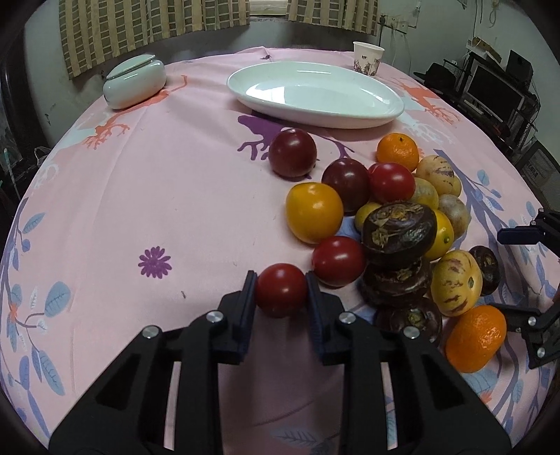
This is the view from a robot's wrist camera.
Operator: Where along the depth axis is the spot at pixel 124,230, counting from the camera in metres?
Robot: 0.138
Operator: Where along the depth axis is the spot at pixel 161,173, counting from the camera in metres?
Robot: 0.176
Operator: Where along the depth axis is the spot at pixel 445,286, counting from the camera in metres?
Robot: 0.099
Operator: Where along the depth axis is the spot at pixel 290,405, counting from the camera in metres?
Robot: 0.081
